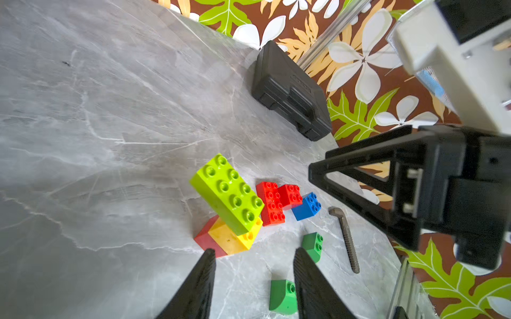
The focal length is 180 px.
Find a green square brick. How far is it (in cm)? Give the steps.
Pixel: (313, 239)
Edges: (301, 246), (321, 248)
Apparent size = sqrt((321 - 301)**2 + (248 - 246)**2) = 20 px
Real size ~ 3.3 cm
Distance from the camera = focal length * real size / apparent size = 180 * 3.3 / 20 = 29.7 cm
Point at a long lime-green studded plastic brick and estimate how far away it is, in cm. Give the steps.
Pixel: (217, 182)
Edges: (204, 166), (254, 223)
Apparent size = sqrt((254 - 204)**2 + (223 - 166)**2) = 76 px
Real size ~ 6.0 cm
Distance from the camera = focal length * real size / apparent size = 180 * 6.0 / 76 = 14.2 cm
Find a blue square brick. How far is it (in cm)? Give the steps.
Pixel: (307, 209)
Edges: (293, 213), (317, 201)
Apparent size = sqrt((317 - 293)**2 + (213 - 201)**2) = 27 px
Real size ~ 4.9 cm
Distance from the camera = focal length * real size / apparent size = 180 * 4.9 / 27 = 32.7 cm
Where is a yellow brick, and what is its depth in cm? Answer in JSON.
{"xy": [235, 244], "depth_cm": 16.7}
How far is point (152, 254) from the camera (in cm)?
17.9
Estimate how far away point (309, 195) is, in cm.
32.2
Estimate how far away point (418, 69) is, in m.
0.121
